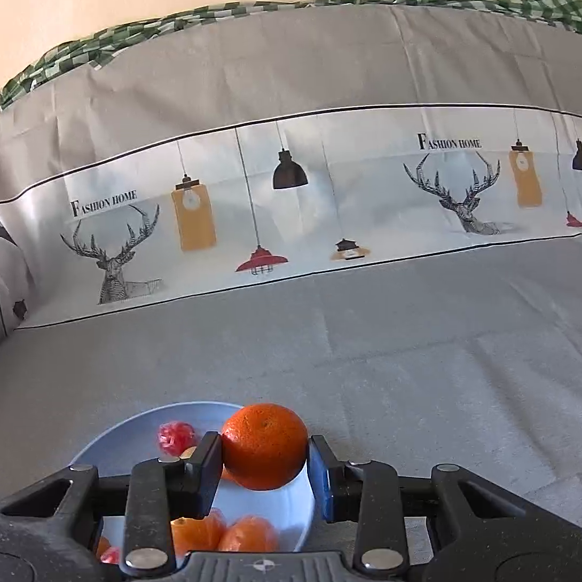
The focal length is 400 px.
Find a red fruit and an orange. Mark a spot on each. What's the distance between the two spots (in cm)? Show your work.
Red fruit: pixel (175, 438), depth ~ 30.2 cm
Orange: pixel (264, 438), depth ~ 12.9 cm
Offset in the image plane ~ 8.0 cm
Depth offset = 30.2 - 12.9 = 17.3 cm
Total distance = sqrt(offset in the image plane**2 + depth offset**2) = sqrt(8.0**2 + 17.3**2) = 19.1 cm
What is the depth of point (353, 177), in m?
0.599
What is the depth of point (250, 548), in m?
0.205
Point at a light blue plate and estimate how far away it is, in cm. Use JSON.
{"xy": [125, 445], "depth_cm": 31.7}
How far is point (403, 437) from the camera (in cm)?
29.2
